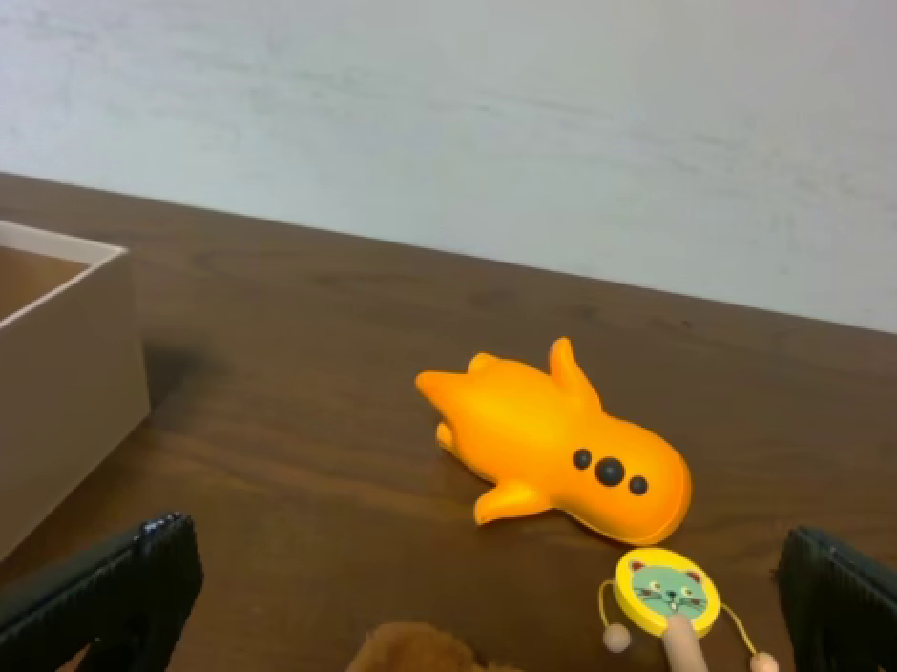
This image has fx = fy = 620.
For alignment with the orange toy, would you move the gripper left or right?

right

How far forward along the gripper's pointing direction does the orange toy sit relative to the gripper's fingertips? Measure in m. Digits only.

0.180

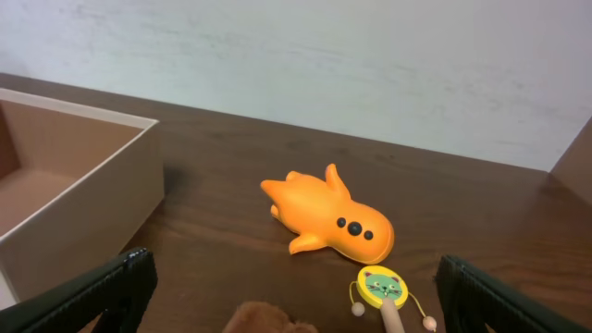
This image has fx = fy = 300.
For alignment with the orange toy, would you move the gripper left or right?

right

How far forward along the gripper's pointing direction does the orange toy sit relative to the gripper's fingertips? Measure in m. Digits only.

0.180

